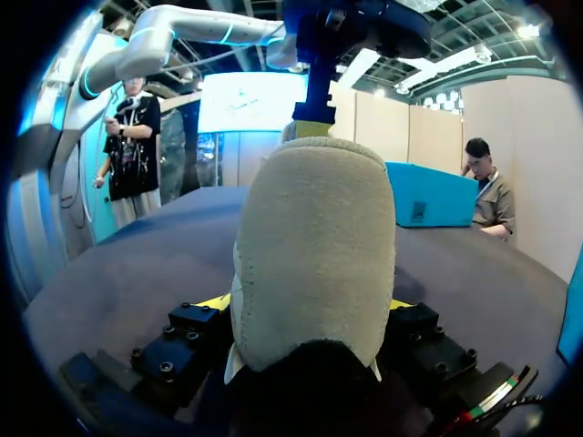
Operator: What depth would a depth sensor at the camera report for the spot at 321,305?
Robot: 0.063 meters
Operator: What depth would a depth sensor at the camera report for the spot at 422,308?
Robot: 0.082 meters
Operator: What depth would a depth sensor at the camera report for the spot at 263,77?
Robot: 1.422 meters
